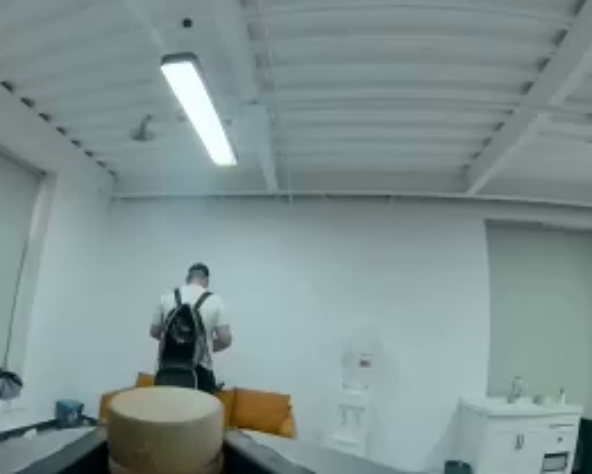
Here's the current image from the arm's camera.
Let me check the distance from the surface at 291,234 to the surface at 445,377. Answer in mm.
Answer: 1996 mm
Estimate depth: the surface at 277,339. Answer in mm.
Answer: 3300 mm
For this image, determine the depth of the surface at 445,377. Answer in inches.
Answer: 125 in
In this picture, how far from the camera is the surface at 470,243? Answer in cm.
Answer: 352 cm
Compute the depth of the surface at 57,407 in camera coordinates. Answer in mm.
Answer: 2670 mm
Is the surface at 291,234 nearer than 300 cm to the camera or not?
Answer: no
